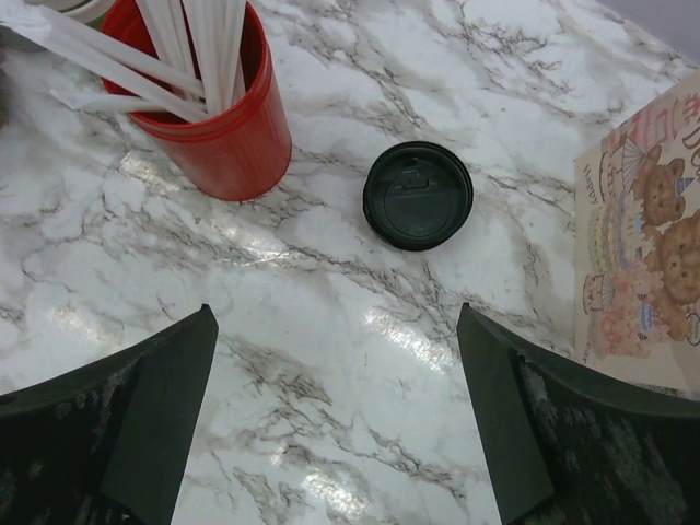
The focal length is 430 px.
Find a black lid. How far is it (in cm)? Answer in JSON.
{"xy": [419, 190], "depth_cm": 38.0}
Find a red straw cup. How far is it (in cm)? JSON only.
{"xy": [234, 153], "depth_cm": 30.5}
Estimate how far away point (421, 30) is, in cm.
44.1
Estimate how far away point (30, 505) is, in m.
0.066
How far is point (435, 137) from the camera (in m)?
0.424
